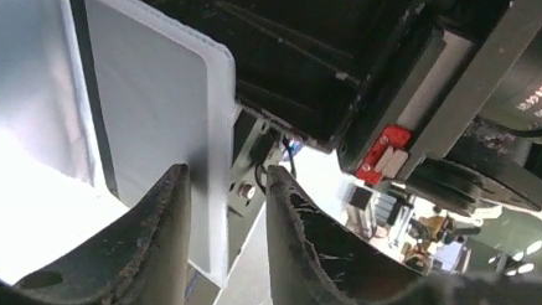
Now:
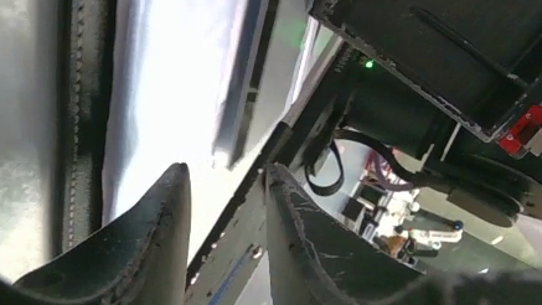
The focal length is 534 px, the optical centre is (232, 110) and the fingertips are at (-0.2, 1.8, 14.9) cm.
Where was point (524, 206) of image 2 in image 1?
[481, 196]
